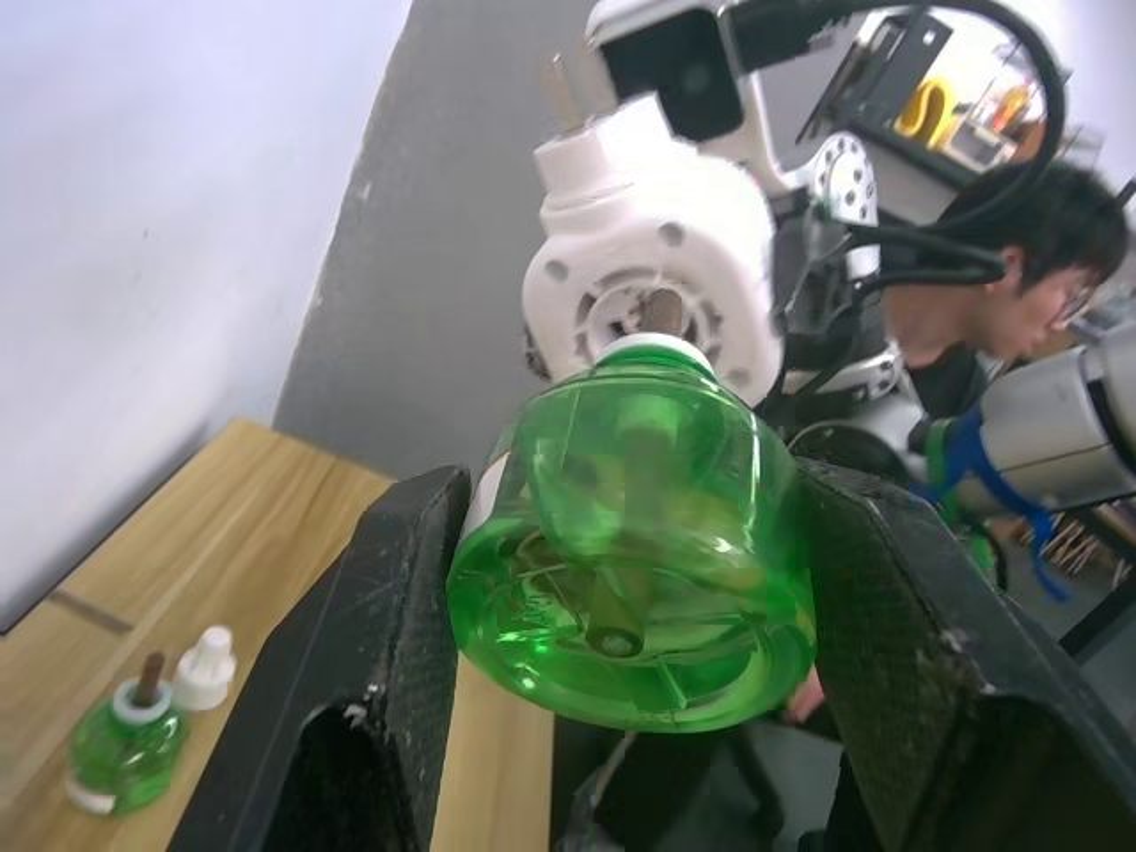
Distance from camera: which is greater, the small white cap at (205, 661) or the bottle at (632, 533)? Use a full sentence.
Ranking the small white cap at (205, 661) and the bottle at (632, 533) by depth, the farther comes out as the small white cap.
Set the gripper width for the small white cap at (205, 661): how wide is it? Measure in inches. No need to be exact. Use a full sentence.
The true width of the small white cap at (205, 661) is 1 in.
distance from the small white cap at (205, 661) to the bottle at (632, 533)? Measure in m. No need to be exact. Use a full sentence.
Going straight from the small white cap at (205, 661) to the bottle at (632, 533) covers 0.33 m.
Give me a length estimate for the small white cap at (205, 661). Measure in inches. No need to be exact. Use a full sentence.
The span of the small white cap at (205, 661) along its longest direction is 2 in.
